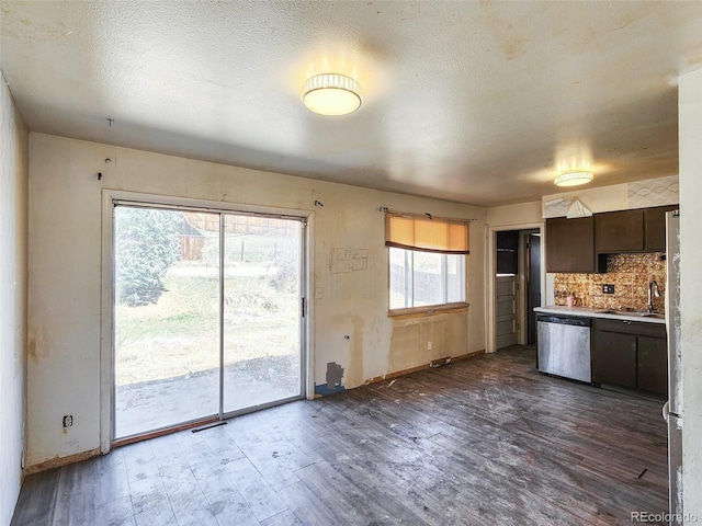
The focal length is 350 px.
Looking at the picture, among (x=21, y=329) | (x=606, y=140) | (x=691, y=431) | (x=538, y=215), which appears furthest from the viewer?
(x=538, y=215)

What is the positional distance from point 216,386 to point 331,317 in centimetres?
143

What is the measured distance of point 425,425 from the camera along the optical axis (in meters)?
3.32

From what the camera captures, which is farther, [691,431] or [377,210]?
[377,210]

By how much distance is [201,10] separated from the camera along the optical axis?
135 centimetres

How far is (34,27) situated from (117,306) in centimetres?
213

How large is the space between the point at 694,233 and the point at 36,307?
13.6 ft

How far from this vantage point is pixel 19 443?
234 centimetres

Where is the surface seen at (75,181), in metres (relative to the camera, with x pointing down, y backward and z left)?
(-0.64, -2.75, 2.15)

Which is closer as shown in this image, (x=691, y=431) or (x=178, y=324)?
(x=691, y=431)

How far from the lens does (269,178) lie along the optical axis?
3.72 m

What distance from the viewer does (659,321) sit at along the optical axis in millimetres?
3820

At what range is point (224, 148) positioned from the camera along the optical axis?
296 centimetres

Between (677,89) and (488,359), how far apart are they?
4.47 meters

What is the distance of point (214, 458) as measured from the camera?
276cm

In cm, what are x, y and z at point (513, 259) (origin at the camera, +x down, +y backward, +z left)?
(-7, -677, -313)

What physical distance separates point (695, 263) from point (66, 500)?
390cm

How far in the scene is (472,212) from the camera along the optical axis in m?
5.87

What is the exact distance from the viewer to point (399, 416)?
3.52 metres

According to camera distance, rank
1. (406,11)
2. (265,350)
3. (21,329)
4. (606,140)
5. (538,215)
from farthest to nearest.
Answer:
(538,215)
(265,350)
(606,140)
(21,329)
(406,11)

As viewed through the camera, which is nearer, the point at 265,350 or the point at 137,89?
the point at 137,89

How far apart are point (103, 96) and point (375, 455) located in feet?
10.1

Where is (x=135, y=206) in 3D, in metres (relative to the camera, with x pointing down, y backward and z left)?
(-0.49, -3.04, 1.86)
